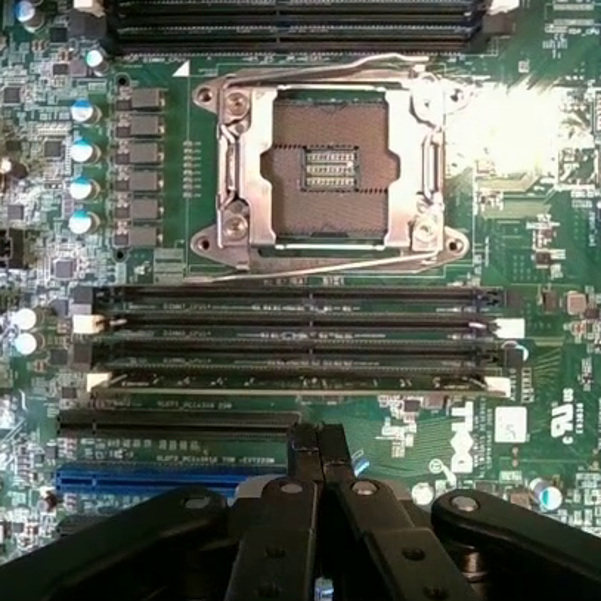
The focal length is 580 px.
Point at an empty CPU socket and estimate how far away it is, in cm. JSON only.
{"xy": [328, 167], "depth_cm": 21.6}
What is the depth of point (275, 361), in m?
0.216
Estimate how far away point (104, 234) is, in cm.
22.1
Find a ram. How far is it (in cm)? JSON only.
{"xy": [296, 383], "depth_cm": 21.5}
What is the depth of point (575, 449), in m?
0.214
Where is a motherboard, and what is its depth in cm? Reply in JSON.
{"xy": [572, 297], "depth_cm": 21.3}
